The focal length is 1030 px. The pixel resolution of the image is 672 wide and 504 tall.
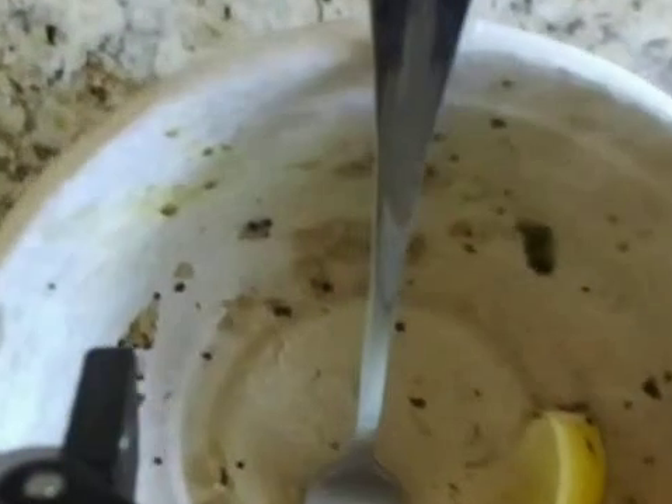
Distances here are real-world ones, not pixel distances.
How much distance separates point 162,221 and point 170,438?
2.68 inches

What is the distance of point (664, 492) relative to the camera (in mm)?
265

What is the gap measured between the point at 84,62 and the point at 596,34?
13.4 cm

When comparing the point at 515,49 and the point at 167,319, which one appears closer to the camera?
the point at 515,49

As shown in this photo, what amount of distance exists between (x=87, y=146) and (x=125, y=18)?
7.4cm

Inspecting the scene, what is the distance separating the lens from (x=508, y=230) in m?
0.26

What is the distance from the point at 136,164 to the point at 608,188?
103 millimetres

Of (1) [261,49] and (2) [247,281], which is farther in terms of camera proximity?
(2) [247,281]

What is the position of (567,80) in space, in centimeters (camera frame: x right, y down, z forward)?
(4.5, -3.4, 21.2)

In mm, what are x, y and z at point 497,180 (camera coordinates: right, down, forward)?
(37, -17, 249)

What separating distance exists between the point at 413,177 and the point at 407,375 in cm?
7.3

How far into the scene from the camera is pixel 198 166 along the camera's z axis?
0.752 feet

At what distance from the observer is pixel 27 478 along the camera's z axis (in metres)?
0.11

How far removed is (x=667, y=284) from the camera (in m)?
0.24

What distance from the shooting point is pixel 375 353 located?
249 mm

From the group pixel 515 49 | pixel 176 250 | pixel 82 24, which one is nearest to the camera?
pixel 515 49

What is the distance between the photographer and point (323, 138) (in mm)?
237

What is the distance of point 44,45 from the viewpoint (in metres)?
0.28

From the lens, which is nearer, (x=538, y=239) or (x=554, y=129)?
(x=554, y=129)

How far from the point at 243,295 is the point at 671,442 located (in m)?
0.11

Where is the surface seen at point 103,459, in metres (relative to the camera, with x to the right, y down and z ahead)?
(-0.028, 0.025, 0.121)

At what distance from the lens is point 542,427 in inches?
10.37

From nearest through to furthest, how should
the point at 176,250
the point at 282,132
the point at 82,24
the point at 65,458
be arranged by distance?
the point at 65,458 < the point at 282,132 < the point at 176,250 < the point at 82,24
